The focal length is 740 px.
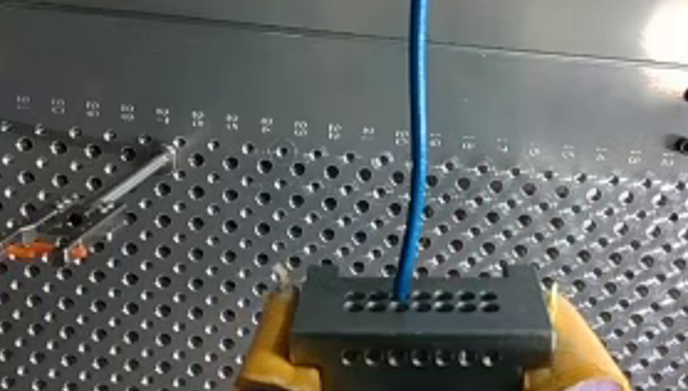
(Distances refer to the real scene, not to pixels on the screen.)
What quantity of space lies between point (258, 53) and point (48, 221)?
0.16 metres

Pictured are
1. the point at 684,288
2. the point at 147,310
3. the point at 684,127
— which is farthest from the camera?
the point at 147,310

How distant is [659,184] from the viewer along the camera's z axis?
0.43 meters

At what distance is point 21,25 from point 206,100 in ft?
0.35

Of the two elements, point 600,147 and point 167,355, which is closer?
point 600,147

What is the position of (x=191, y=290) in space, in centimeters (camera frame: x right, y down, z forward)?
(-9.5, 6.0, 47.8)

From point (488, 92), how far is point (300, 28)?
11.4 centimetres

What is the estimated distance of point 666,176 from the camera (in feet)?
1.42

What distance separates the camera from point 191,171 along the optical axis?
45.6 centimetres

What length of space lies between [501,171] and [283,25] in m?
0.15

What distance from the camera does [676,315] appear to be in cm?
45.8

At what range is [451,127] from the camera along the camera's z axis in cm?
43.6

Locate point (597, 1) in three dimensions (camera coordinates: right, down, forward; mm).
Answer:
(141, -109, 409)

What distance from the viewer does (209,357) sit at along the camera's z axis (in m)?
0.49

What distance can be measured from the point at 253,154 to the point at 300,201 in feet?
0.13

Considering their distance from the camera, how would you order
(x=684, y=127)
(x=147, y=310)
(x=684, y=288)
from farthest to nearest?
(x=147, y=310) > (x=684, y=288) > (x=684, y=127)

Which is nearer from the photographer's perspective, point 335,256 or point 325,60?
point 325,60

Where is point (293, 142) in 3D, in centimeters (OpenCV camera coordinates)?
(-3.0, -3.1, 44.6)

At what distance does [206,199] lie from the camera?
46.0 centimetres

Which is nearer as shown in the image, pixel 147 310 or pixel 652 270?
pixel 652 270

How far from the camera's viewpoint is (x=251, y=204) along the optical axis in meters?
0.46

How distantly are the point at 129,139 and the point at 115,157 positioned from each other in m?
0.01

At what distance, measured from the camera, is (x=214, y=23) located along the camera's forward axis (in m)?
0.43
